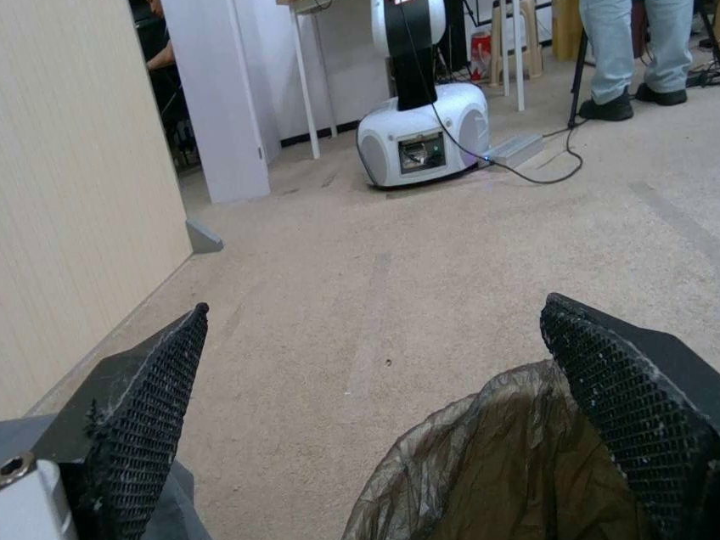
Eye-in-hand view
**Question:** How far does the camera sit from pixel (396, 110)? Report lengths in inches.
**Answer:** about 63.7 inches

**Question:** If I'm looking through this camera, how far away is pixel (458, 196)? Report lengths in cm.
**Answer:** about 147.1 centimetres

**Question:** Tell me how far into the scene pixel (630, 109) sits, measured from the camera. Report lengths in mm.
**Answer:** about 1713 millimetres

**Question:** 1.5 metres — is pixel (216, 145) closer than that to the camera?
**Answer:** no

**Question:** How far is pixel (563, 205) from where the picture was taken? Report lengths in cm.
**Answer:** about 121.9 centimetres

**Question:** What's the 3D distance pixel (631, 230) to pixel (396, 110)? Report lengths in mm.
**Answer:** about 879 millimetres

